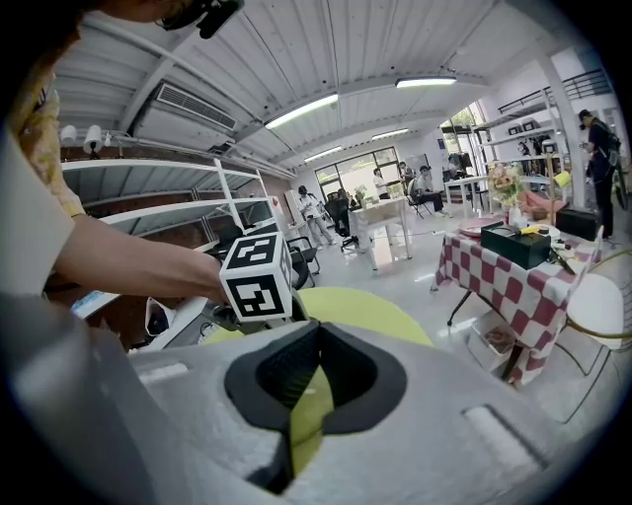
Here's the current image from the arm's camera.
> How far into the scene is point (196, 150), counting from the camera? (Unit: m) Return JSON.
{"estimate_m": 1.65}
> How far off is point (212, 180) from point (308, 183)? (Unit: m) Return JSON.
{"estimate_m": 3.71}
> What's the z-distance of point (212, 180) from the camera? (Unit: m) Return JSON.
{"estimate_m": 1.71}
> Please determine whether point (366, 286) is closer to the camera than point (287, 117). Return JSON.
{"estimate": true}
